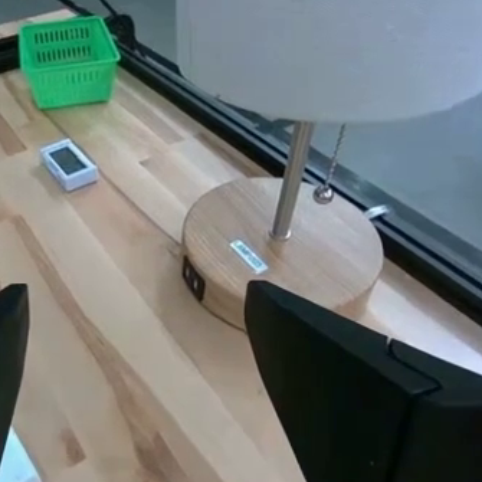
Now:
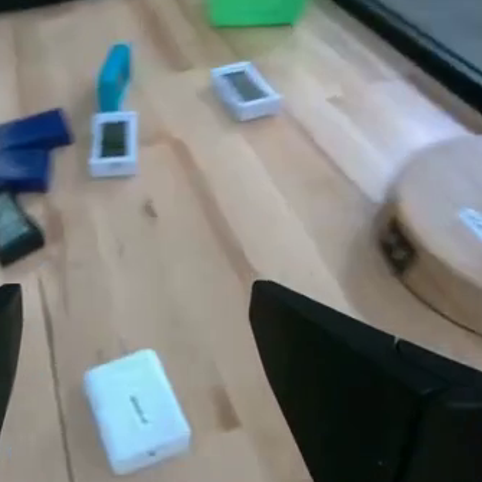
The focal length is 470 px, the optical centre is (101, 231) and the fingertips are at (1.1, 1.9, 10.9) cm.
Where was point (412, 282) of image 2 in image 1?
[207, 304]
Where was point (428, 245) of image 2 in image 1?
[209, 273]
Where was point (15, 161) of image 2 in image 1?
out of view
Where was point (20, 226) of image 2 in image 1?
out of view
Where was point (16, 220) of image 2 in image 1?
out of view
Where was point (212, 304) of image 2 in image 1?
[55, 356]
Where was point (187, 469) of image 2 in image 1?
out of view
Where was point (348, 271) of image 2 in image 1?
[163, 304]
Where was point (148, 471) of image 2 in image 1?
out of view
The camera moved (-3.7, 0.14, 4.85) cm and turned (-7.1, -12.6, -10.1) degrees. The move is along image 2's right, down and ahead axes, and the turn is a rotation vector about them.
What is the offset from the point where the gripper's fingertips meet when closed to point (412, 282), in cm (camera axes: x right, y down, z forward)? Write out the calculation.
Match in image 1: (207, 304)
Lens distortion: small
Corrected for the turn = (207, 304) rotated by (7.1, 12.6, 10.1) degrees = (310, 276)
Shift in x = 310 - 412 = -102 px
Pixels from centre = 310 - 101 = 209 px
Depth = (focal length · move right - pixels from centre · move ahead) / shift = (470 · (-3.7) - 209 · 4.85) / (-102) = (-1739 - 1013.65) / (-102) = -2752.65 / (-102) = 27.0 cm
Right of the camera ≈ 18.1 cm
Down from the camera ≈ 3.0 cm
Offset = (right, down, depth) - fingertips = (18.1, 3.0, 27.0) - (1.1, 1.9, 10.9) = (17.0, 1.1, 16.1) cm
Would closing now pinch that exact spot? no
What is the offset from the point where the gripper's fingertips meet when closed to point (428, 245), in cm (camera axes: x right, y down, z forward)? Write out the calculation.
Match in image 1: (209, 273)
Lens distortion: small
Corrected for the turn = (209, 273) rotated by (7.1, 12.6, 10.1) degrees = (319, 245)
Shift in x = 319 - 428 = -109 px
Pixels from centre = 319 - 101 = 218 px
Depth = (focal length · move right - pixels from centre · move ahead) / shift = (470 · (-3.7) - 218 · 4.85) / (-109) = (-1739 - 1057.3) / (-109) = -2796.3 / (-109) = 25.7 cm
Right of the camera ≈ 18.1 cm
Down from the camera ≈ 0.8 cm
Offset = (right, down, depth) - fingertips = (18.1, 0.8, 25.7) - (1.1, 1.9, 10.9) = (17.0, -1.1, 14.8) cm
Would closing now pinch that exact spot? no
